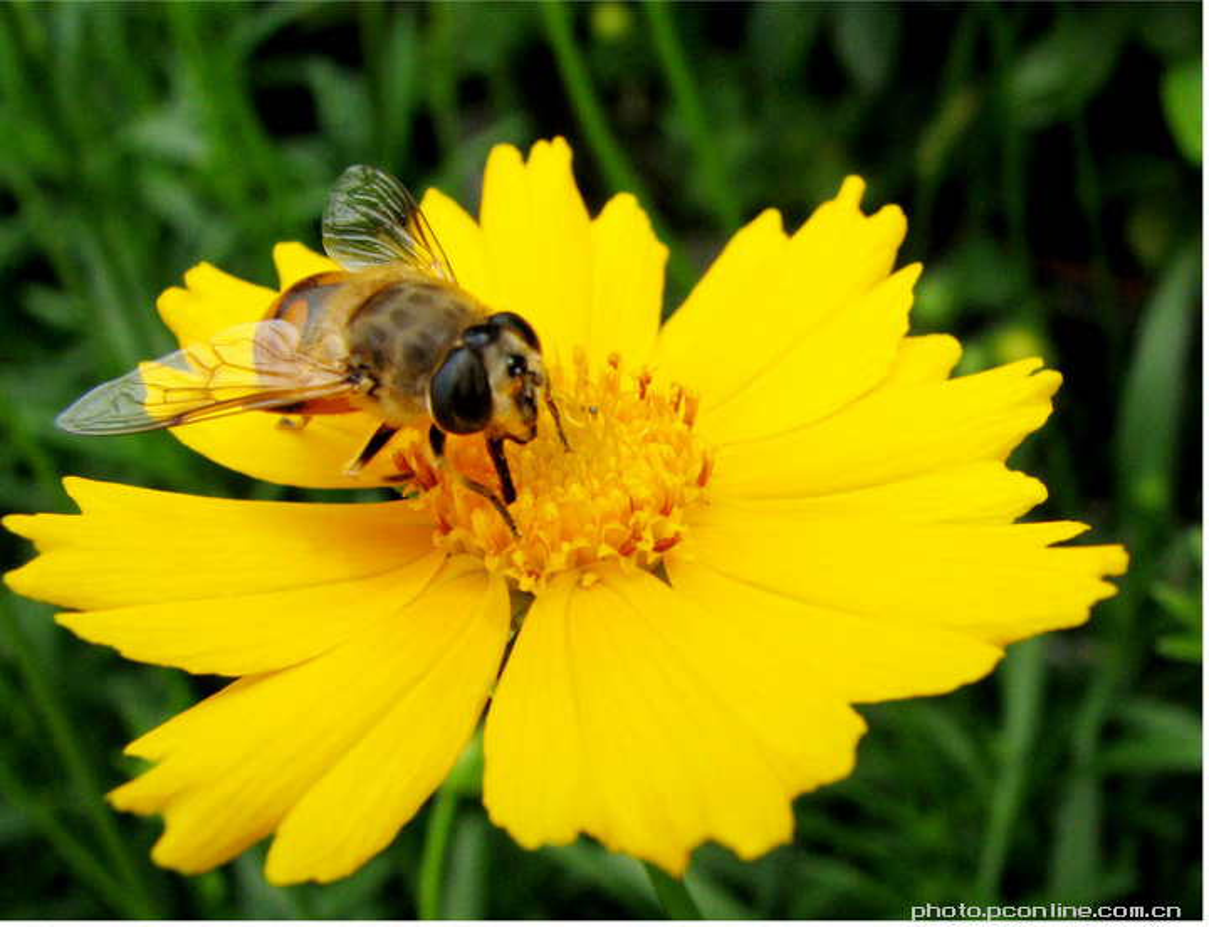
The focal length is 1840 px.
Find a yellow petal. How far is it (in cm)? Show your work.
Location: (912, 566)
Opposite edges: (690, 539), (1114, 590)
Size in the image = √((1114 − 690)² + (590 − 539)²) = 427 px
Physical size ≈ 1.7 cm
Distance = focal length × physical size ÷ size in the image = 1840 × 1.7 ÷ 427 = 7.3 cm
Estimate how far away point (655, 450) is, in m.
0.079
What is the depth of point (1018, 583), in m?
0.069
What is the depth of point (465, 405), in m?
0.073
